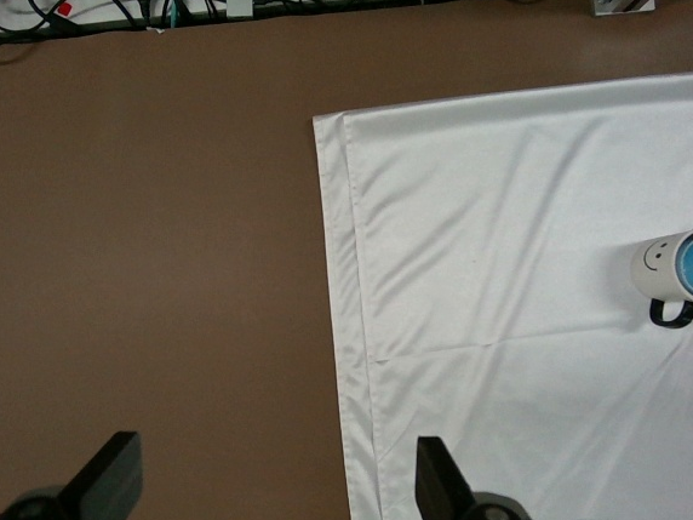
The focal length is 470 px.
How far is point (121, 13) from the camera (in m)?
0.691
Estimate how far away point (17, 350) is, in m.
0.668
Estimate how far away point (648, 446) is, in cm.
62.1
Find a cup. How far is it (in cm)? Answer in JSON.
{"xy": [662, 263], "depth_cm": 56.6}
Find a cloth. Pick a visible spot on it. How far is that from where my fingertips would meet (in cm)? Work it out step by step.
Where the fingertips would meet: pixel (279, 458), depth ≈ 16.4 cm
Cloth: pixel (487, 217), depth ≈ 64.6 cm
Ahead = object depth - fingertip depth = 64.6 - 16.4 = 48.2 cm
Right of the fingertips ≈ 25.7 cm
Down from the fingertips ≈ -14.9 cm
Distance = √(ahead² + right² + down²) = √(48.2² + 25.7² + (-14.9)²) = 56.6 cm
